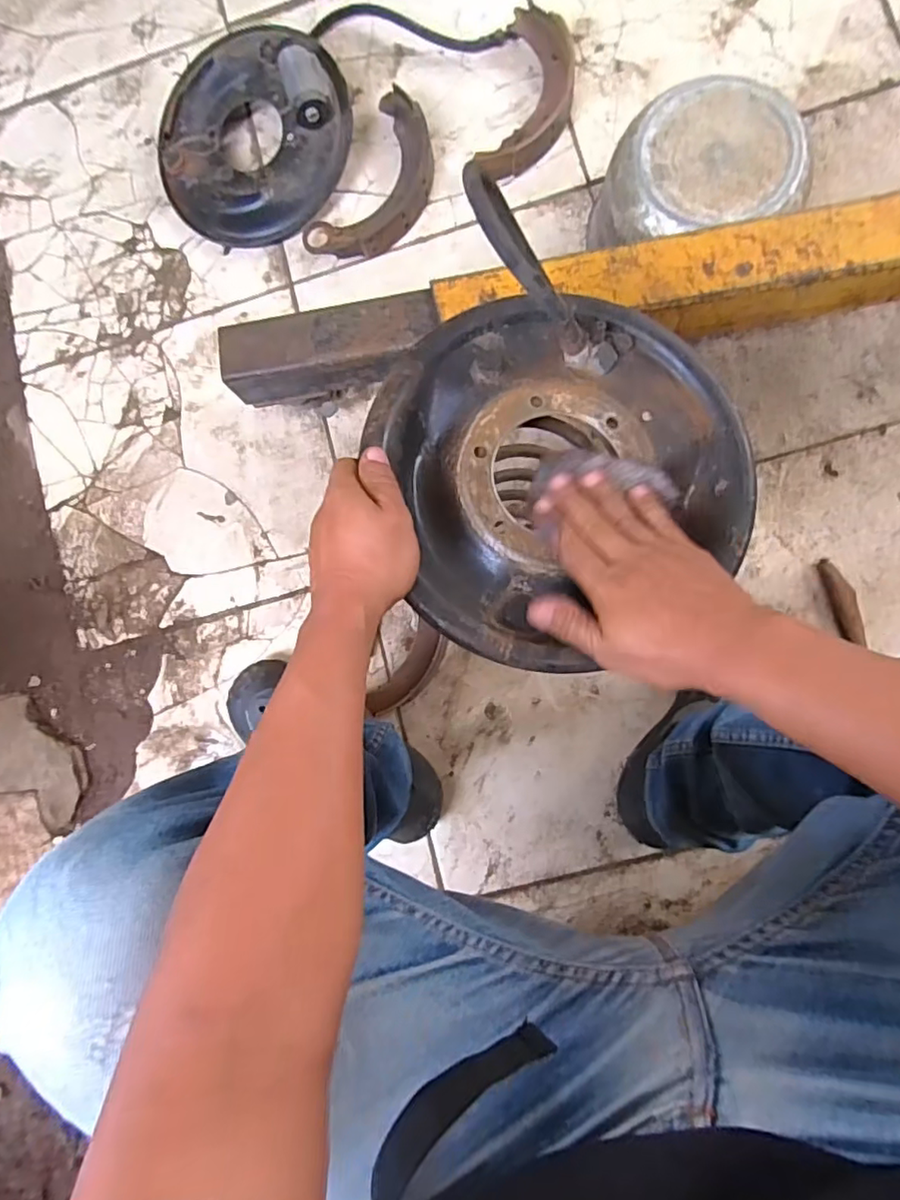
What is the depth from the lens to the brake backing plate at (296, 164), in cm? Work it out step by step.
Edge pixels: (254, 25), (254, 248)
Real size parallel to the image plane ≈ 29.3 cm
Size in the image = 248 - 25 = 223 px
Focal length ≈ 590 px
Depth = focal length * real size / size in the image = 590 * 29.3 / 223 = 77.5 cm
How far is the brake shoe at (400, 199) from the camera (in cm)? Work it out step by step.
Edge pixels: (408, 94), (316, 255)
Real size parallel to the image plane ≈ 24.2 cm
Size in the image = sqrt((408 - 316)^2 + (255 - 94)^2) = 185 px
Depth = focal length * real size / size in the image = 590 * 24.2 / 185 = 77.2 cm
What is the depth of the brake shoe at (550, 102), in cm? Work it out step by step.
Edge pixels: (545, 10), (499, 181)
Real size parallel to the image plane ≈ 22.3 cm
Size in the image = sqrt((545 - 499)^2 + (181 - 10)^2) = 177 px
Depth = focal length * real size / size in the image = 590 * 22.3 / 177 = 74.3 cm
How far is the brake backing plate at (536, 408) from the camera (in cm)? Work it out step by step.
Edge pixels: (360, 445), (752, 448)
Real size parallel to the image plane ≈ 27.2 cm
Size in the image = sqrt((752 - 360)^2 + (448 - 445)^2) = 392 px
Depth = focal length * real size / size in the image = 590 * 27.2 / 392 = 40.9 cm
